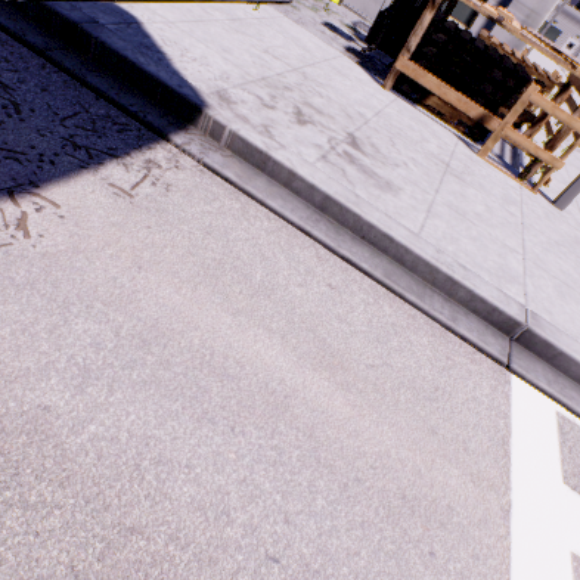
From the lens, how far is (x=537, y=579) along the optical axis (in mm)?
2648

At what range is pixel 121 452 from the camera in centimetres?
210

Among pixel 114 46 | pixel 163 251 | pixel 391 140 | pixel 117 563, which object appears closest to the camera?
pixel 117 563

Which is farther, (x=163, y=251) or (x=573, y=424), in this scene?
(x=573, y=424)

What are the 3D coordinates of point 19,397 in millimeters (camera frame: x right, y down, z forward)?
(-1236, 498, 2080)

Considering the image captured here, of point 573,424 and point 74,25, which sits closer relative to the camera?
point 573,424

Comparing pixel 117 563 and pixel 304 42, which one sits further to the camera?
pixel 304 42

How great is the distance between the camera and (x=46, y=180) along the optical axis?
128 inches

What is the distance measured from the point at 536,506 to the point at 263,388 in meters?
2.03

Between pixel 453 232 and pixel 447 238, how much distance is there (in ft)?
0.80

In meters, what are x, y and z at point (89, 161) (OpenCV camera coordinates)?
(-1.52, -0.95, 3.64)

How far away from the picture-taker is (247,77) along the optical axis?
227 inches

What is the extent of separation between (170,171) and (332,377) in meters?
2.23

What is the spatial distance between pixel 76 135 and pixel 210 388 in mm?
2482

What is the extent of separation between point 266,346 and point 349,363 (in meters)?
0.64

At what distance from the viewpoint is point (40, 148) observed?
11.5ft

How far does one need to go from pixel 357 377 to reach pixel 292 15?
921cm

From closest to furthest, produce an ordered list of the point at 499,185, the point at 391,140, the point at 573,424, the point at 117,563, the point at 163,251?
the point at 117,563
the point at 163,251
the point at 573,424
the point at 391,140
the point at 499,185

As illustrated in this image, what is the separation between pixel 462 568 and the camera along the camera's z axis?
2.47 meters

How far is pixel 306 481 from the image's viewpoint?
2430mm

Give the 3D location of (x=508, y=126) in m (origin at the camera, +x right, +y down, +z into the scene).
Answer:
(3.39, -2.50, 7.77)

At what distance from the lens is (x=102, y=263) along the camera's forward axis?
2.93 meters

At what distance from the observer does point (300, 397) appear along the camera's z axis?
285 cm
